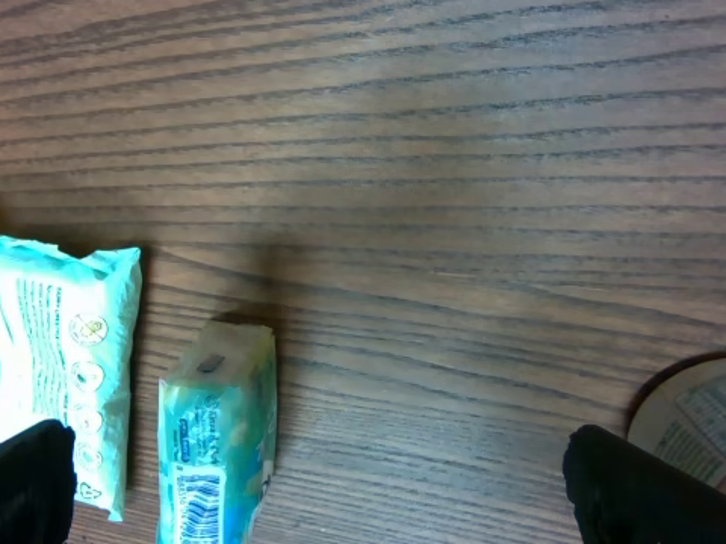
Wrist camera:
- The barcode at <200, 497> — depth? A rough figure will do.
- About 15 centimetres from the camera.
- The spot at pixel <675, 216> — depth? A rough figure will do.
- About 16 centimetres from the camera.
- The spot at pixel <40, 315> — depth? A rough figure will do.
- About 17 centimetres from the camera.
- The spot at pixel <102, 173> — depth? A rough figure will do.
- About 18 centimetres from the camera.
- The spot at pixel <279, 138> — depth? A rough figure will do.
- About 17 centimetres from the camera.
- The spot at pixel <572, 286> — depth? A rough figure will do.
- About 17 centimetres from the camera.
